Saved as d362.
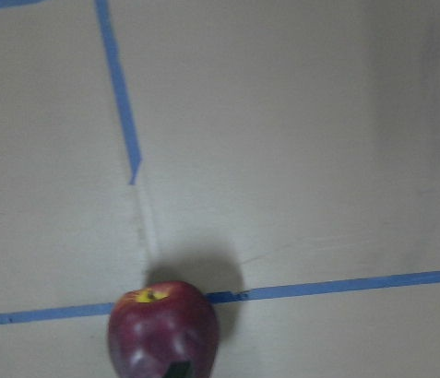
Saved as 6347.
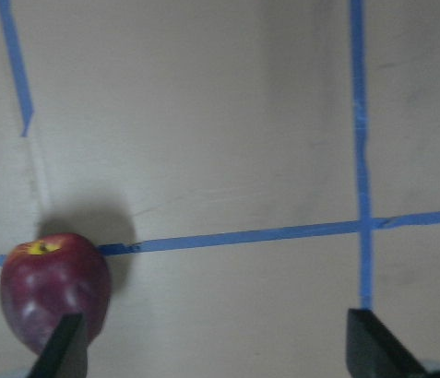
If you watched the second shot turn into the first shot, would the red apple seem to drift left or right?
Right.
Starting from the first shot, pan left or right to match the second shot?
Right.
